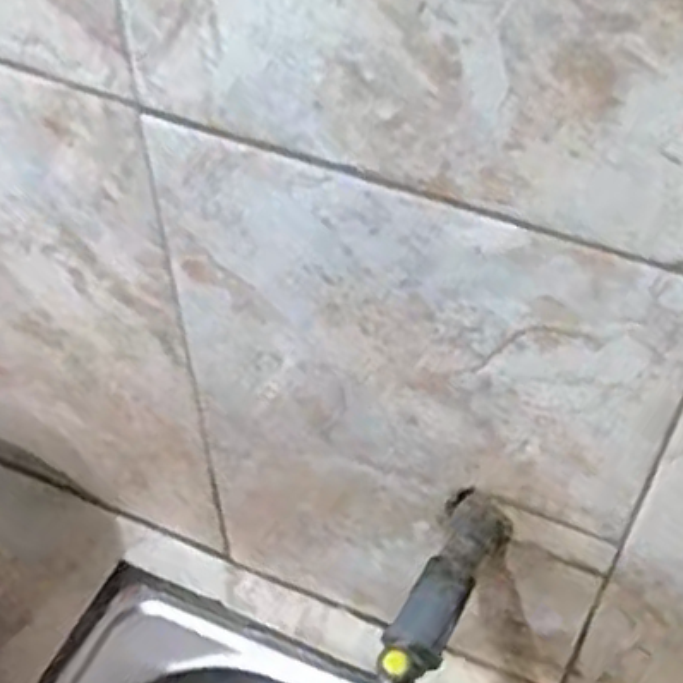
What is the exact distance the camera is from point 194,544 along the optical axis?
741mm

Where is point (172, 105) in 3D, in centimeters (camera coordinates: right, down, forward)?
(-6.9, -9.6, 43.4)

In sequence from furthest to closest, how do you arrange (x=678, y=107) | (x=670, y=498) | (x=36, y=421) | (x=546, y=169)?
(x=36, y=421) > (x=670, y=498) > (x=546, y=169) > (x=678, y=107)

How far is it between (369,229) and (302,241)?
0.115 feet

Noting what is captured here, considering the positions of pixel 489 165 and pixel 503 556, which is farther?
pixel 503 556

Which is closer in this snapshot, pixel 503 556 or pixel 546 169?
pixel 546 169

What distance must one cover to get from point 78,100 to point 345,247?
133 mm

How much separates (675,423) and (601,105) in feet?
0.515

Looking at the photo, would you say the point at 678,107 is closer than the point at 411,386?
Yes

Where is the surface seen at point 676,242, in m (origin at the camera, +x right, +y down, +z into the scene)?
(0.121, -0.035, 0.371)

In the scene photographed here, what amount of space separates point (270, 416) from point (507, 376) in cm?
16.7

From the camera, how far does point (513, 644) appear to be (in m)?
0.664

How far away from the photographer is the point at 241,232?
18.67 inches

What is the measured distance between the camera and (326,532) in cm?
65.7

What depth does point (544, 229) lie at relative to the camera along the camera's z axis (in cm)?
39.1

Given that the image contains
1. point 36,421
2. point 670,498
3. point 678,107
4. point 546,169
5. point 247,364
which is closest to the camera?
point 678,107

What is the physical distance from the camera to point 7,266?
593mm

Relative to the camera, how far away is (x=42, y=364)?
0.672 metres

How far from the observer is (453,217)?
41.3cm

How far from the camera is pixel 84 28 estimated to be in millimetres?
429

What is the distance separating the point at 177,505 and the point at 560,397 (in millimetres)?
344

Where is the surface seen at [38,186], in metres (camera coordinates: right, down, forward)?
(-0.149, -0.076, 0.519)

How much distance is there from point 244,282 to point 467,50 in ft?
0.600
